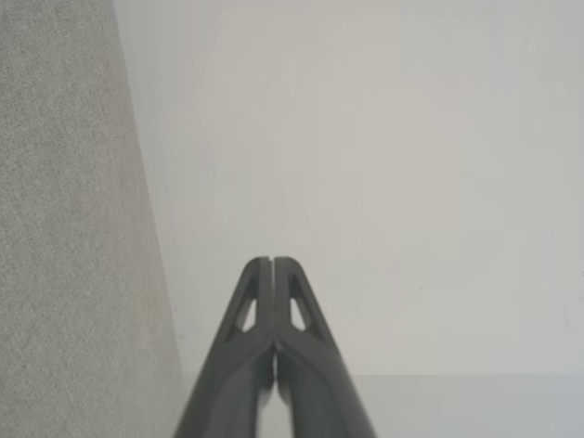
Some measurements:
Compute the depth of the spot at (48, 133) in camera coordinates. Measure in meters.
0.237
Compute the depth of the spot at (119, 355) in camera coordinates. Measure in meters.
0.326
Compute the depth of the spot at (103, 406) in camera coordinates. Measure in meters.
0.298
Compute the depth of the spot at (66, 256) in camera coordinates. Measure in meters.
0.251
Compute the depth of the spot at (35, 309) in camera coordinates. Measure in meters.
0.225
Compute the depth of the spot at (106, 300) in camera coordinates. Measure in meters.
0.301
